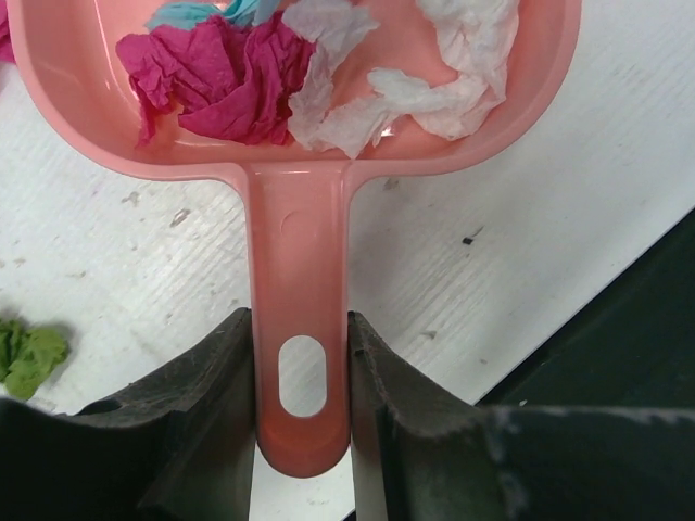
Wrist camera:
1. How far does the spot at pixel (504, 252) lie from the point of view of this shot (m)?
The camera is 0.208 metres from the spot at pixel (504, 252).
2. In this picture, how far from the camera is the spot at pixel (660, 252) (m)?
Estimated at 0.206 metres.
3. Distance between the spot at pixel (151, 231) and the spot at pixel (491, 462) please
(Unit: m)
The distance is about 0.202 metres.
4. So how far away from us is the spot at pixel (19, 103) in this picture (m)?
Maybe 0.204 metres.
